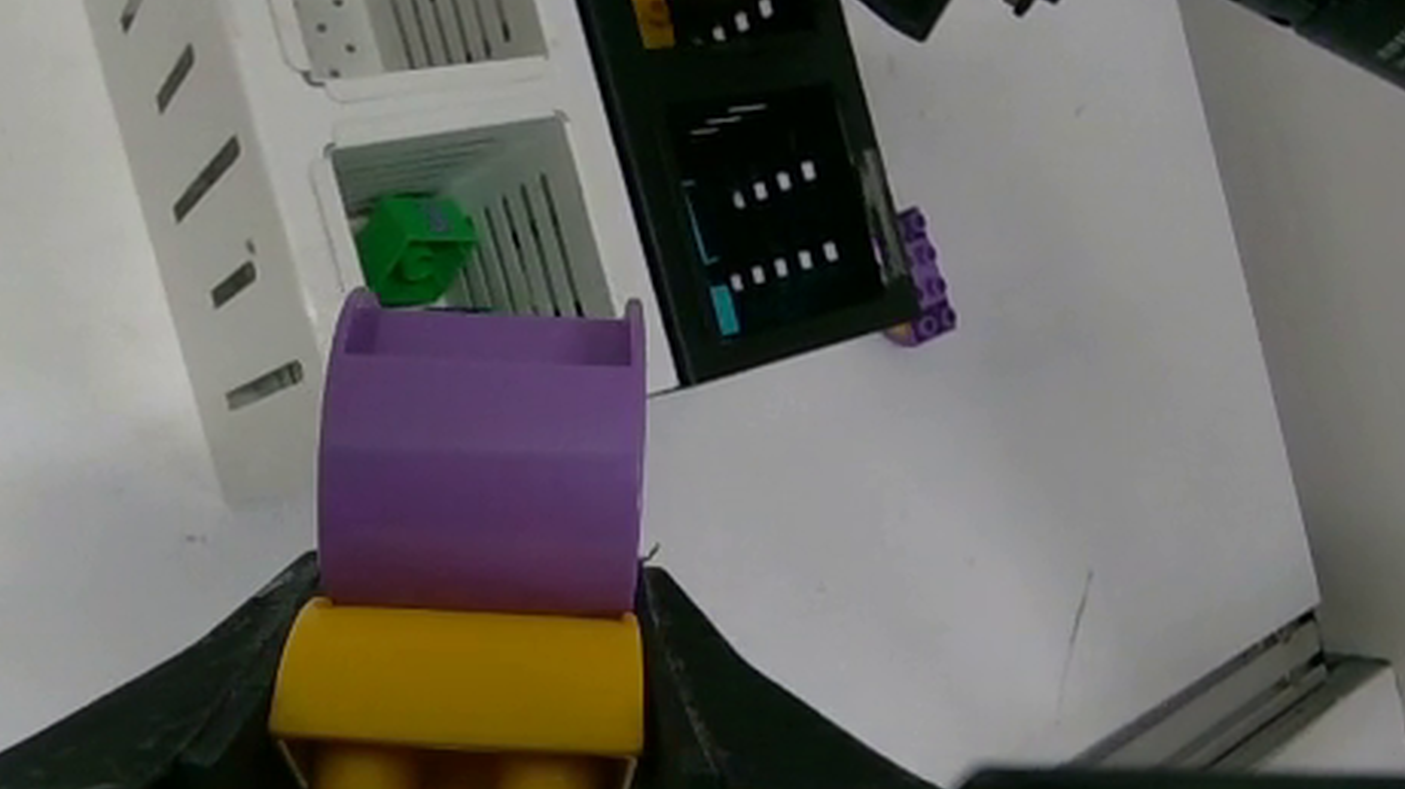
Is the rounded purple plastic brick at 483,431 more than 6 centimeters wide, edge to edge?
No.
What distance separates the rounded purple plastic brick at 483,431 from the camera?
~11.5 centimeters.
